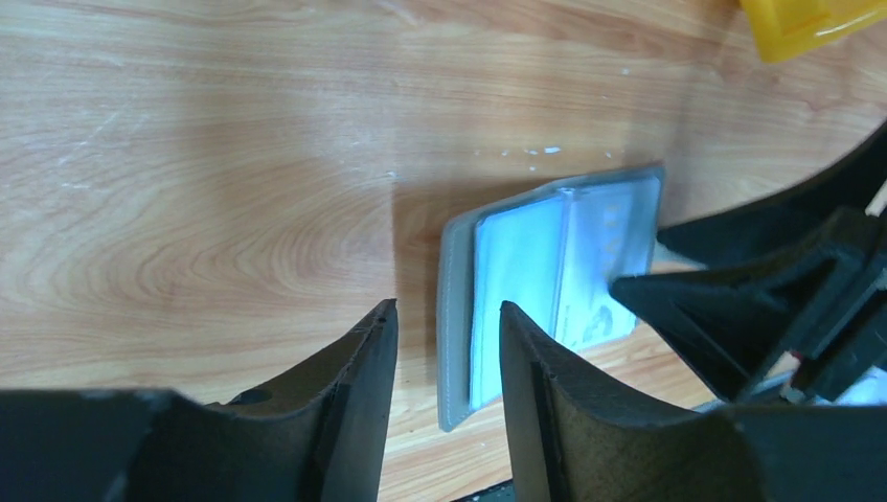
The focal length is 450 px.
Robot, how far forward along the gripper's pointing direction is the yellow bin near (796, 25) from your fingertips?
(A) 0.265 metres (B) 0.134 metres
(B) 0.134 metres
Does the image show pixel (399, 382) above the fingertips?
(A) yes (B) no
(B) no
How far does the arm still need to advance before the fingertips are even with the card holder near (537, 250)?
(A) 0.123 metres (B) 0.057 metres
(B) 0.057 metres
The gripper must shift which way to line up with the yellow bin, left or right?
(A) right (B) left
(A) right
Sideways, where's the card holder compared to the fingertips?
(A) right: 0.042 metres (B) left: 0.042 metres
(A) right: 0.042 metres
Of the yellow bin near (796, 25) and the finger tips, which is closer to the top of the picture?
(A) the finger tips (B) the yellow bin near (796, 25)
(B) the yellow bin near (796, 25)
